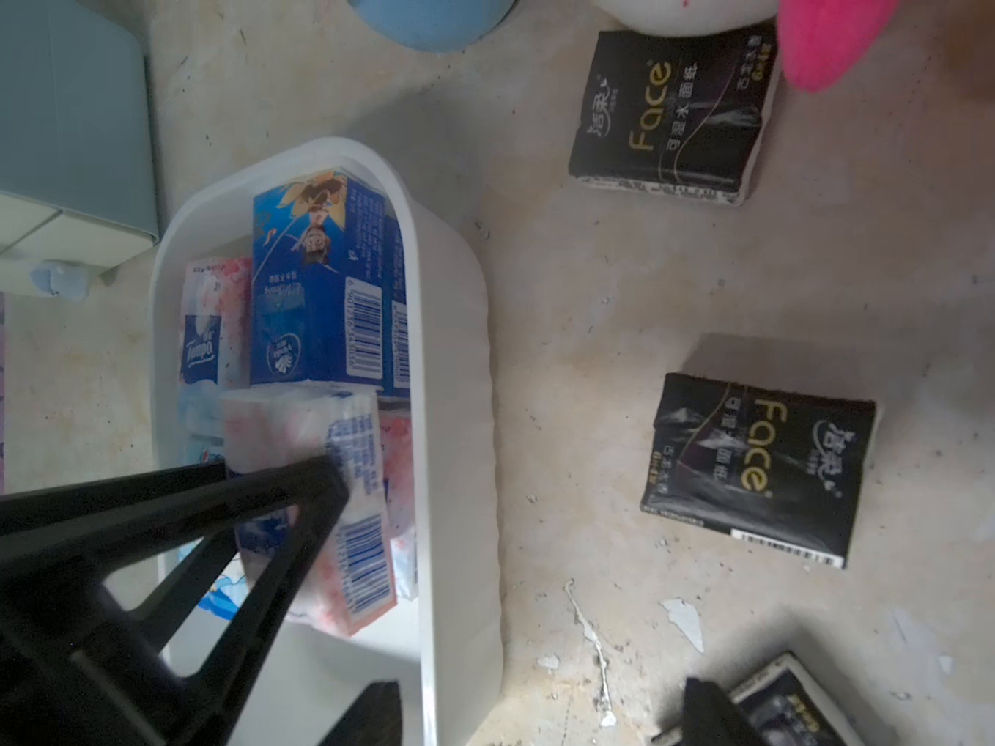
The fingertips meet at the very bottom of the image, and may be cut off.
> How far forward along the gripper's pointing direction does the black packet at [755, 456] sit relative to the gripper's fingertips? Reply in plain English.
Along the gripper's pointing direction, the black packet at [755, 456] lies ahead of the fingertips by 6.9 centimeters.
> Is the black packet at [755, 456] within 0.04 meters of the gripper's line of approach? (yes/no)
no
